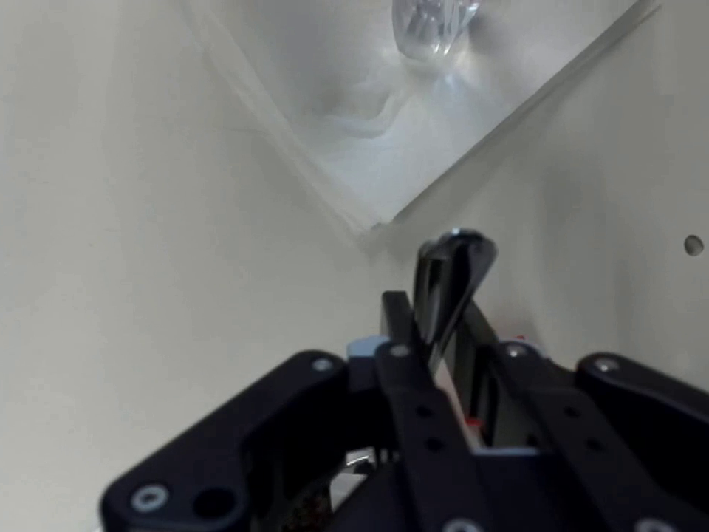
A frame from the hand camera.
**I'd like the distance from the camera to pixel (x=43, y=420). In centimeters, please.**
26.3 cm

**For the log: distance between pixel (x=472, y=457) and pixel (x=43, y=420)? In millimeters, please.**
252 mm

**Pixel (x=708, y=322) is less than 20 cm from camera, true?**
no

